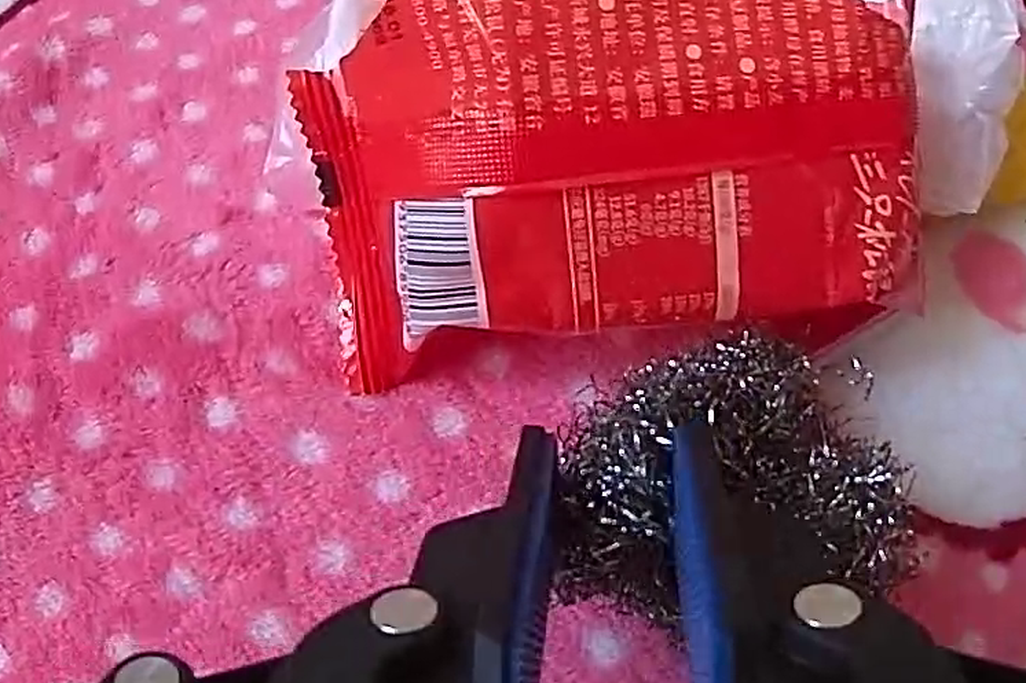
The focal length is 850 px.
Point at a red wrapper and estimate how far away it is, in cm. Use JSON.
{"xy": [565, 132], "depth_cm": 13.5}
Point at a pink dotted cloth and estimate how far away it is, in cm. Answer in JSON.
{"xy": [39, 423], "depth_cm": 13.6}
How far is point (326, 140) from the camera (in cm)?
15.0
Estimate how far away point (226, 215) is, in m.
0.18
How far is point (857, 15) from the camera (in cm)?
14.6
